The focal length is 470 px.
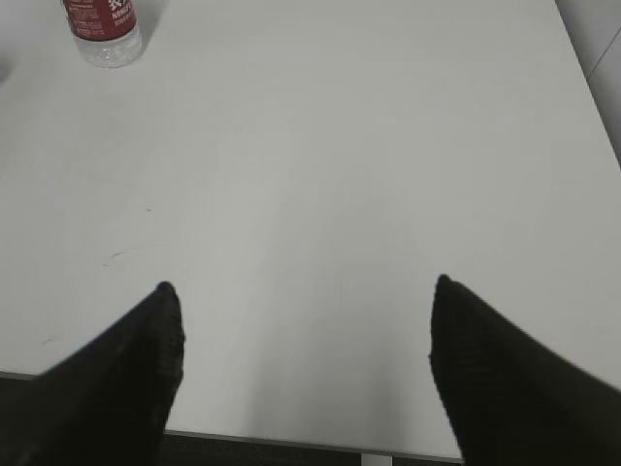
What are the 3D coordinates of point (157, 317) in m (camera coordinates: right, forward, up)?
(-0.033, 0.101, -0.022)

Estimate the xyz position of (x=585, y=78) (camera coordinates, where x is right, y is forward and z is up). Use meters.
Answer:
(0.305, 0.536, 0.153)

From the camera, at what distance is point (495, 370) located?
8.7 centimetres

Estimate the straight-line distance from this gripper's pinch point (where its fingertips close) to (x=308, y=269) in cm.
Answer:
25.0

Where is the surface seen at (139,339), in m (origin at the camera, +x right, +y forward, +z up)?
(-0.033, 0.092, -0.024)

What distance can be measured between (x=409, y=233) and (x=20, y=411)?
35.0cm

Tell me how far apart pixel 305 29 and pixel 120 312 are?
0.38m

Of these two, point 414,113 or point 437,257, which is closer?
point 437,257

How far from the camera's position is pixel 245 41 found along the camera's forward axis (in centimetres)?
53.2

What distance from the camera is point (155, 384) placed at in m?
0.10

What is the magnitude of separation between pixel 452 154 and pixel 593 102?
0.19 meters

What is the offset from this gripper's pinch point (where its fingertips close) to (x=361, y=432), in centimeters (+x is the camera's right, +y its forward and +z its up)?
(3.2, 18.5, -11.3)

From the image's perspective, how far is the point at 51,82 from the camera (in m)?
0.47

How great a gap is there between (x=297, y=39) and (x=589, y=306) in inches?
15.49

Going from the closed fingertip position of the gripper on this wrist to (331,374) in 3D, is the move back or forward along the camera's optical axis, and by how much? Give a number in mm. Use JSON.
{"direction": "forward", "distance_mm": 204}

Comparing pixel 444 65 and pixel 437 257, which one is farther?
pixel 444 65

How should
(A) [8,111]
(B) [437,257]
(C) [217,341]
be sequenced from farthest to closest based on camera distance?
(A) [8,111] > (B) [437,257] > (C) [217,341]

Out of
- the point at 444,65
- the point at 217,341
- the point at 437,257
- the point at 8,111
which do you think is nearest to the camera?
the point at 217,341

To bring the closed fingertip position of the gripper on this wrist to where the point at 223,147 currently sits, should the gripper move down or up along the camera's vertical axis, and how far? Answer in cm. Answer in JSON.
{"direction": "up", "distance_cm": 8.8}

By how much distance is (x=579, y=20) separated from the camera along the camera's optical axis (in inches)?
23.66

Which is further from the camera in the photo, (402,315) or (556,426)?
(402,315)

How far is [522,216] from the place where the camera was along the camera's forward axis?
16.36 inches

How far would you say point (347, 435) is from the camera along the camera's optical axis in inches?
11.99

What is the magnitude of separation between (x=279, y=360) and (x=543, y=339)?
7.60 inches

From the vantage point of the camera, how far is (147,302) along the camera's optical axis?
0.11 metres

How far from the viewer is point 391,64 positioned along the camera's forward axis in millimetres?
526

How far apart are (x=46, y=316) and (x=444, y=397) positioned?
311 millimetres
